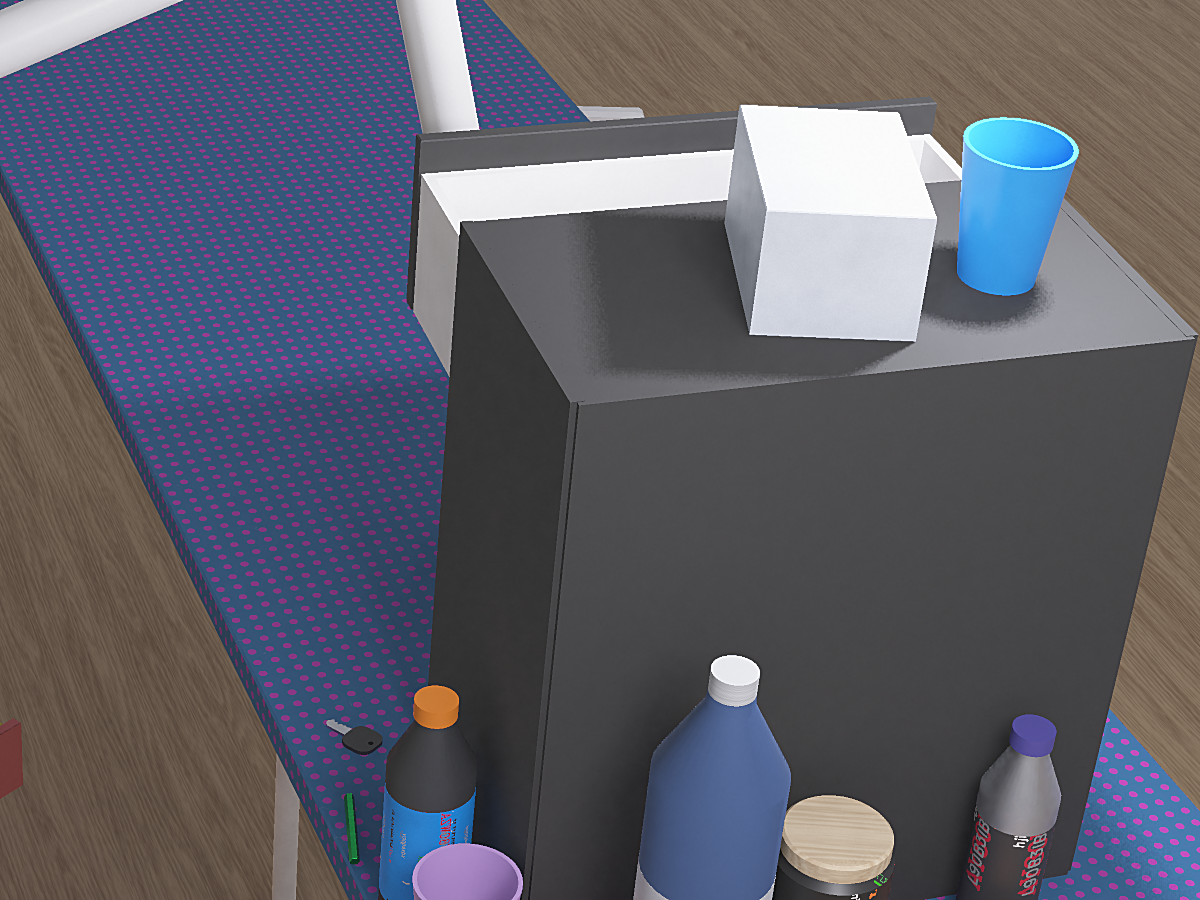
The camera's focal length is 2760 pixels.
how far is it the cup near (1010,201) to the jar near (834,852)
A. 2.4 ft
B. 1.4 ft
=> B.
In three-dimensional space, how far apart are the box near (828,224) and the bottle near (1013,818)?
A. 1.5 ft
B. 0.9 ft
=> A.
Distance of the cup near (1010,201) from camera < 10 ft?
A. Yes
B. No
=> A.
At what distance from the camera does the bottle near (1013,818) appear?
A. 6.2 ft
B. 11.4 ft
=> A.
